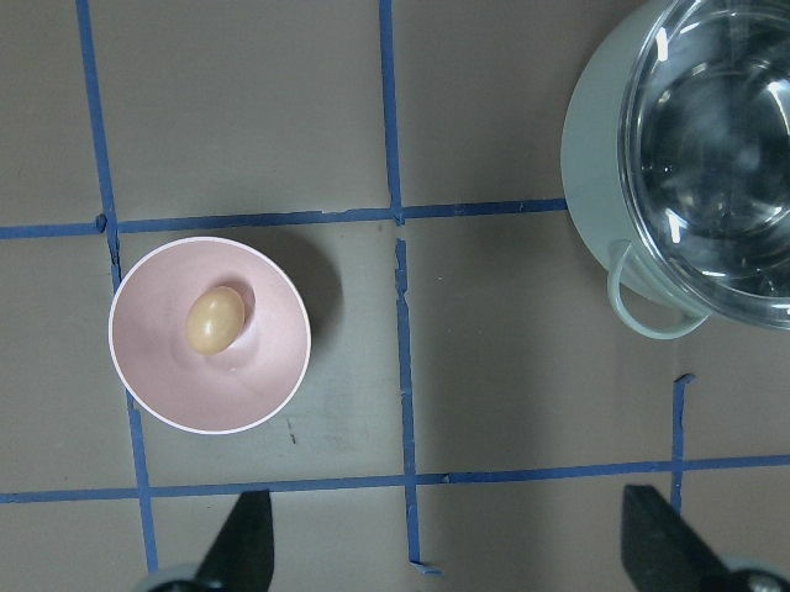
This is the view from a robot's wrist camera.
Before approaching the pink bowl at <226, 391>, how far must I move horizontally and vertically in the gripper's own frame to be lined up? 6.2 in to the left and 2.2 in down
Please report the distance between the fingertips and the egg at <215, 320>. 13.0 in
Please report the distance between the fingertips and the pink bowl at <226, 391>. 13.7 in
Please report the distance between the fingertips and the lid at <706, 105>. 15.5 in
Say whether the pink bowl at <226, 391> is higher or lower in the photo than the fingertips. higher
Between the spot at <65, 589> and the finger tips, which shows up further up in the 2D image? the finger tips
